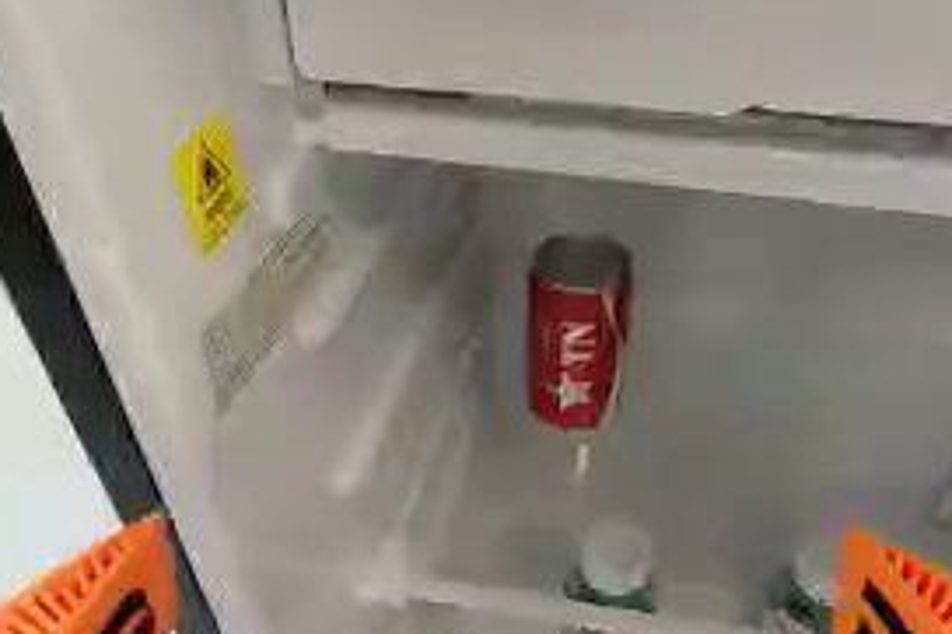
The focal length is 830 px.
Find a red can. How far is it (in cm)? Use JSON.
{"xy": [579, 271], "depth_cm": 44.0}
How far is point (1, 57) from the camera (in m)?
0.164
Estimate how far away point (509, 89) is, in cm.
23.0
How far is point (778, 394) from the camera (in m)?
0.615
